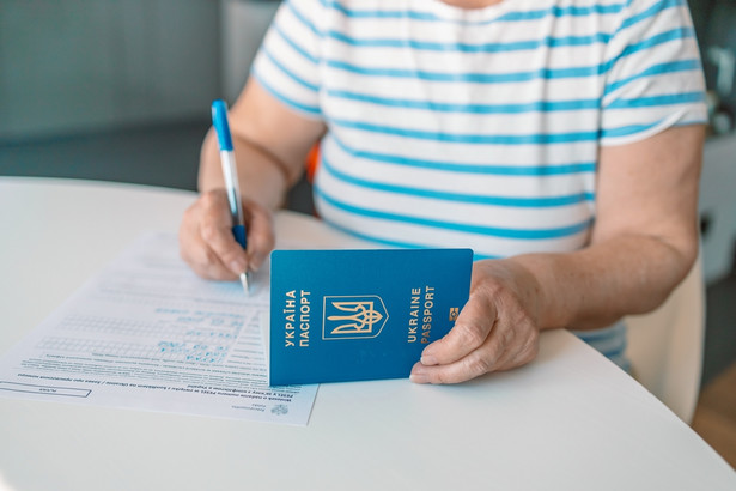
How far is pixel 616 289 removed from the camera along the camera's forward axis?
0.78 metres

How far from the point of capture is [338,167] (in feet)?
3.42

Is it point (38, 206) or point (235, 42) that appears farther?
point (235, 42)

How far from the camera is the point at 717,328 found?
224 centimetres

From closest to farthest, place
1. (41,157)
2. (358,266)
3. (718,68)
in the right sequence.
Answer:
(358,266), (718,68), (41,157)

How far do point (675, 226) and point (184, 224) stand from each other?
1.98 ft

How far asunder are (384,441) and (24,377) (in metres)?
0.32

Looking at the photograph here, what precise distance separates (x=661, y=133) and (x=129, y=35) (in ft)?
11.8

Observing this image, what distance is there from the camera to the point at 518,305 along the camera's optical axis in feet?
2.10

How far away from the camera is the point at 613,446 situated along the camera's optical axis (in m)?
0.54

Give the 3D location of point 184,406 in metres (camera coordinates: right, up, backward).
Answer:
(-0.15, -0.13, -0.55)

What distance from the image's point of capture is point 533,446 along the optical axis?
1.77 ft

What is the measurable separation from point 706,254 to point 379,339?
2281 mm

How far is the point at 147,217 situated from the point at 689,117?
2.40 feet

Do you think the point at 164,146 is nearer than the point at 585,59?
No

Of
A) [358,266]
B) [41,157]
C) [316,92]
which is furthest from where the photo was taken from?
[41,157]

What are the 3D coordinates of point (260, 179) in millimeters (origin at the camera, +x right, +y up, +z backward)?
(-167, 103, -1032)

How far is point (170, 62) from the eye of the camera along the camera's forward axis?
4059 mm

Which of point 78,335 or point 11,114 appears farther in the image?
point 11,114

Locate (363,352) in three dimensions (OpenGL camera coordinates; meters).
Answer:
(0.00, -0.10, -0.60)

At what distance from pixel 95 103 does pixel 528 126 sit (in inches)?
136

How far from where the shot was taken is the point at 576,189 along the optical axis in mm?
923

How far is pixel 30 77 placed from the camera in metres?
3.54
